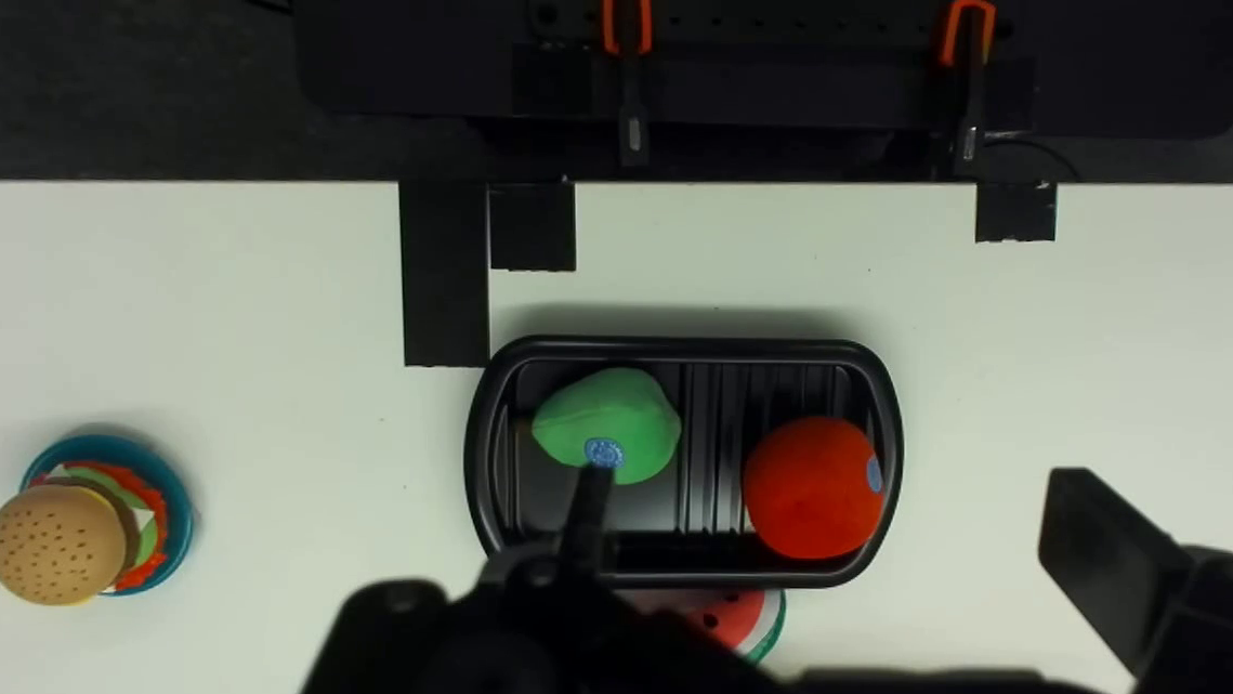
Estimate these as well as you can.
A point further along the ray from the orange plush toy seen at (811, 483) past the green plush toy seen at (608, 418) lies on which side of the green plush toy seen at (608, 418), right or left? Left
Would a small pan to the left move the orange plush toy seen at (811, 483) closer to the edge of the picture? Yes
